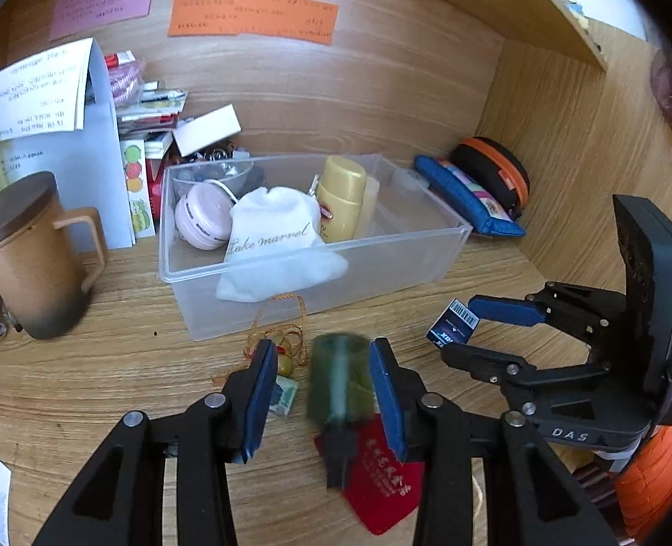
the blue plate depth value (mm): no blue plate in view
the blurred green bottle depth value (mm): 149
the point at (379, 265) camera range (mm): 223
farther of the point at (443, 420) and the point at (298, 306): point at (298, 306)
